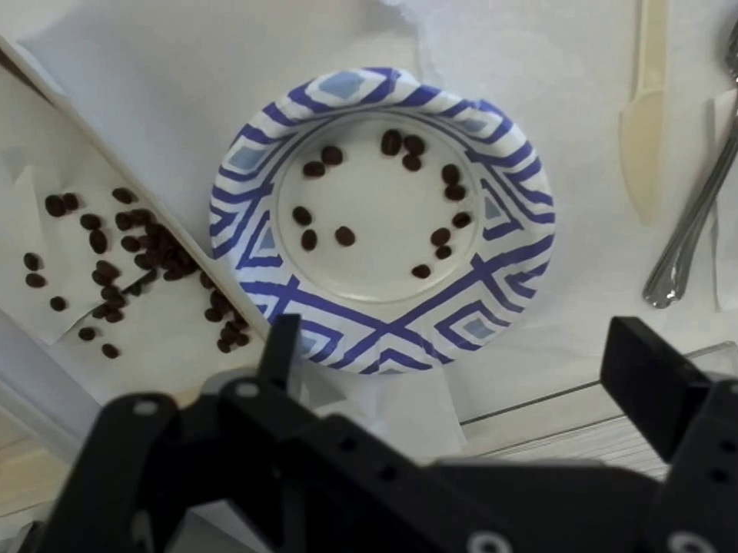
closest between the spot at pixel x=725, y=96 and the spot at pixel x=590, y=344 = spot at pixel x=725, y=96
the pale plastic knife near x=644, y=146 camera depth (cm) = 25.6
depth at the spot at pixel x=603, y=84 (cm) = 24.1
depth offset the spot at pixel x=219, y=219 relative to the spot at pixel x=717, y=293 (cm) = -5.9
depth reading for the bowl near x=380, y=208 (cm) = 27.6
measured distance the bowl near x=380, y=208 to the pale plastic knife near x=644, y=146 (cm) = 12.1
